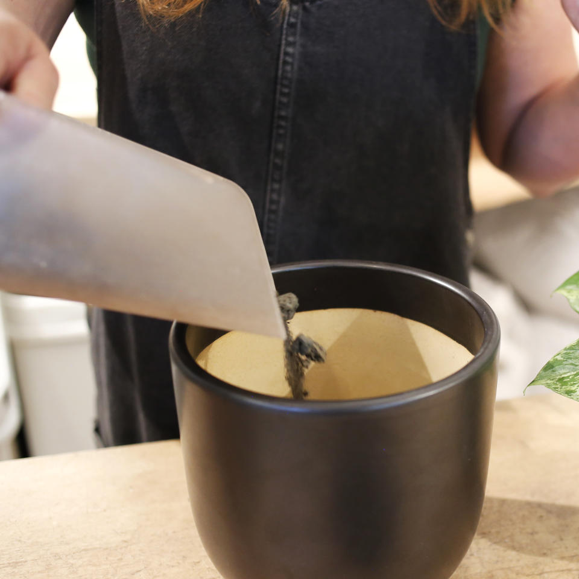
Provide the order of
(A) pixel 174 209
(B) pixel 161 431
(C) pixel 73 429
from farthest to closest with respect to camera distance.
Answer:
1. (C) pixel 73 429
2. (B) pixel 161 431
3. (A) pixel 174 209

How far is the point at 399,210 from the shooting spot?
0.60m

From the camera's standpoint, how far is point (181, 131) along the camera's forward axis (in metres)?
0.54

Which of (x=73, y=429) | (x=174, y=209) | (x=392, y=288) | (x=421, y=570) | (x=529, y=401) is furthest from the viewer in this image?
(x=73, y=429)

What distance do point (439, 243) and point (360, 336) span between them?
288mm

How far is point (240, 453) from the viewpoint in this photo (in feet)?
0.81

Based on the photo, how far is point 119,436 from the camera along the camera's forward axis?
68 centimetres

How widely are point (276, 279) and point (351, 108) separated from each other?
27 cm

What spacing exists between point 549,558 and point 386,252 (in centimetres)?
33

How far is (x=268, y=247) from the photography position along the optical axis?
1.94ft

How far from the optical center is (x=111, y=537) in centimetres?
37

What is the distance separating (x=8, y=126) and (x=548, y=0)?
0.57 metres

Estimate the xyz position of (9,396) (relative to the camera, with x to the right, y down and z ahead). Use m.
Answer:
(-0.46, 0.18, 1.03)

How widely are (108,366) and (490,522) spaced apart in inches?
16.5

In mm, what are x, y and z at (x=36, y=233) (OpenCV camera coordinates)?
(-85, -19, 208)

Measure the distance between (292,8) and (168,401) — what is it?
1.25 ft

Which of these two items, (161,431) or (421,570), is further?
(161,431)

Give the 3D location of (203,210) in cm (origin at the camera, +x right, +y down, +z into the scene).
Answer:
(-3, -3, 24)

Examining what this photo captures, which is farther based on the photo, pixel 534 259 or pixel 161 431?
pixel 534 259

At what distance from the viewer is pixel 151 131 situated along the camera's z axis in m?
0.53

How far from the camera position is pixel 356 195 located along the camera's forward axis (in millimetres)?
580

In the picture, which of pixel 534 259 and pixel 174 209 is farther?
pixel 534 259

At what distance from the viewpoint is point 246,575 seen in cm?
28
